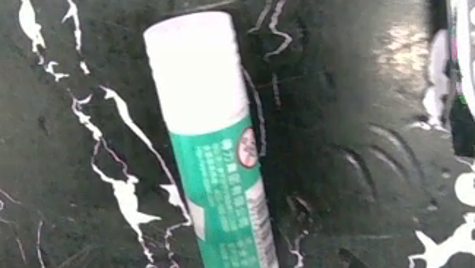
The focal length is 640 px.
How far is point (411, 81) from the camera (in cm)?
15.5
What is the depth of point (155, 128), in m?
0.164
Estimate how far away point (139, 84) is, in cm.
15.9
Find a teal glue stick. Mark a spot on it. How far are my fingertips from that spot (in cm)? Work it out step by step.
Where the fingertips would meet: at (211, 262), depth ~ 14.9 cm
Teal glue stick: at (190, 41), depth ~ 13.8 cm
Ahead = object depth - fingertip depth = 13.8 - 14.9 = -1.1 cm
Right of the fingertips ~ -0.4 cm
Down from the fingertips ~ -4.9 cm
Distance = sqrt(ahead**2 + right**2 + down**2) = sqrt((-1.1)**2 + (-0.4)**2 + (-4.9)**2) = 5.0 cm
